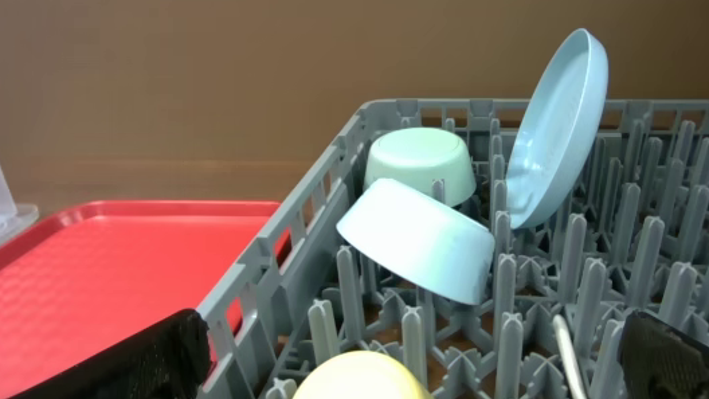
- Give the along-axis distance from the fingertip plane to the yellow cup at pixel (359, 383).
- 0.052 m
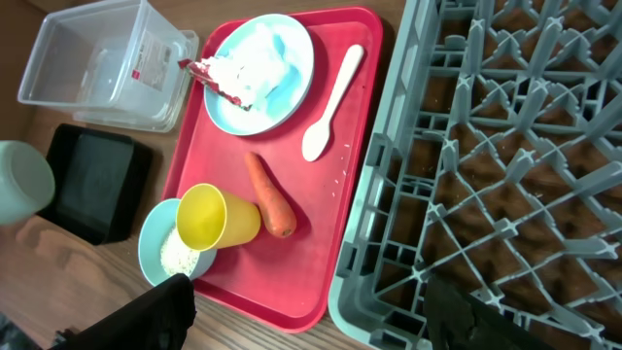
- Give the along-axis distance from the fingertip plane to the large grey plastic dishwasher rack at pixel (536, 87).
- 0.162 m
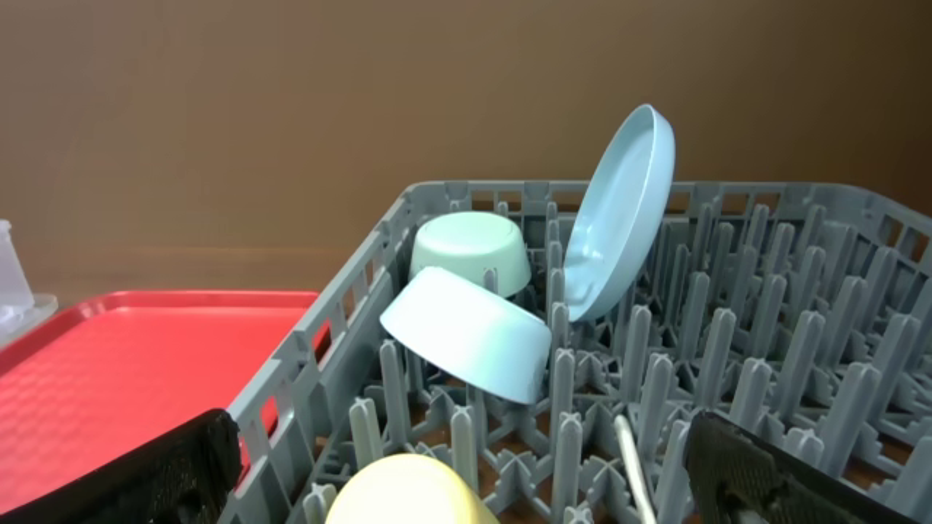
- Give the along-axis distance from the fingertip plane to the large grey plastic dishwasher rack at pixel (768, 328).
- 0.230 m
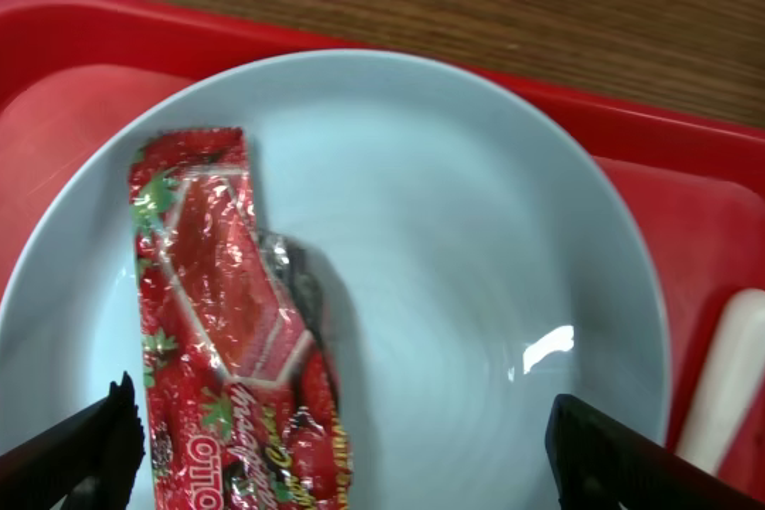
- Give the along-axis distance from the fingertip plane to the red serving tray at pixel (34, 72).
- 0.063 m
